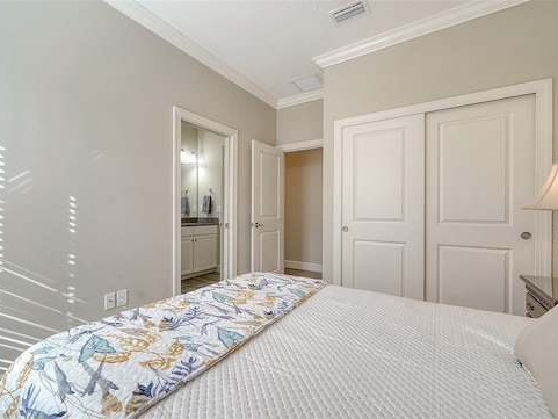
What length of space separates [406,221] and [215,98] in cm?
231

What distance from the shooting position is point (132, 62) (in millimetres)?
2146

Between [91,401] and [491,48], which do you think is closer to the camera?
[91,401]

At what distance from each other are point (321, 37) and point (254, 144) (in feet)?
4.39

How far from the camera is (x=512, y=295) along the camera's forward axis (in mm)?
2203

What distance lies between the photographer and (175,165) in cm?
246

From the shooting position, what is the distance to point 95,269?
190 centimetres

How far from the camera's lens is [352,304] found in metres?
1.26

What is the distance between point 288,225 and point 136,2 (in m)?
4.05

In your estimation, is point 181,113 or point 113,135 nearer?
point 113,135

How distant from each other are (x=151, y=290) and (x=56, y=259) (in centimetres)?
78

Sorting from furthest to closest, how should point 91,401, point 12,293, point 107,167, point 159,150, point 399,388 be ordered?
point 159,150
point 107,167
point 12,293
point 399,388
point 91,401

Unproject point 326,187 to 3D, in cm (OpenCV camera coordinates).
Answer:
(50, -24, 297)

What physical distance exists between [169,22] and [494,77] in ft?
8.87

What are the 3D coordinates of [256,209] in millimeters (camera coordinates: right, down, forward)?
(-290, -2, 3466)

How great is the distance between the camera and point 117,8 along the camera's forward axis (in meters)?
2.03

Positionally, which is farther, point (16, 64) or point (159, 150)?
point (159, 150)

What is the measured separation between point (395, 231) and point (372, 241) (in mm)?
226

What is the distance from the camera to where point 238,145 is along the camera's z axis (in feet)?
10.8

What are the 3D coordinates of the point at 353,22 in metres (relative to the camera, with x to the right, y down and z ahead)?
(0.64, -1.63, 2.42)

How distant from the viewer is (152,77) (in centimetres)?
229

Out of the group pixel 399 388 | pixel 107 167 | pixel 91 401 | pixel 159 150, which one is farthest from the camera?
pixel 159 150

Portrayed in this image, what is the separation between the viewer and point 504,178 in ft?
7.30
